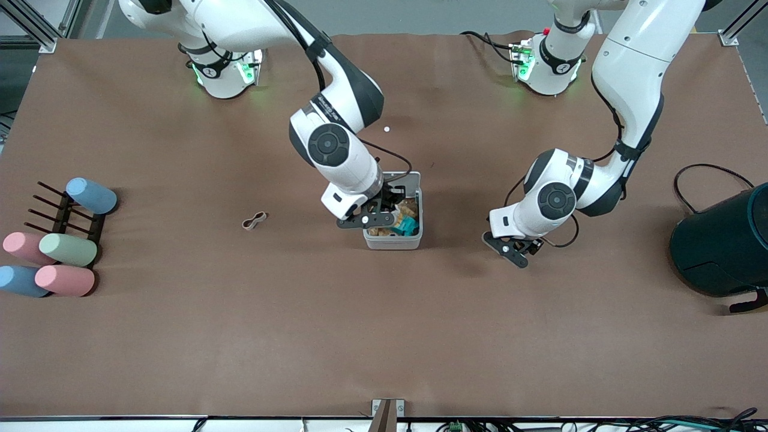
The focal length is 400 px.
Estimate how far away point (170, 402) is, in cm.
98.5
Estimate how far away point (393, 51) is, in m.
1.344
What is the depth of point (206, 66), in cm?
117.8
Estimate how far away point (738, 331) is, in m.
1.010
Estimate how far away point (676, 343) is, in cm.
100.6
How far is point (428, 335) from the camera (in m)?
1.025
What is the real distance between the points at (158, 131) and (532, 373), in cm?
131.2
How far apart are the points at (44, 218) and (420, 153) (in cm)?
111.9
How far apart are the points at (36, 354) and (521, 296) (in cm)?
127.5
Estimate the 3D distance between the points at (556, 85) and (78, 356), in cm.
156.7
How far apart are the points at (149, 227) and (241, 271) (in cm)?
31.7
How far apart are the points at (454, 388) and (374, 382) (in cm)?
20.0
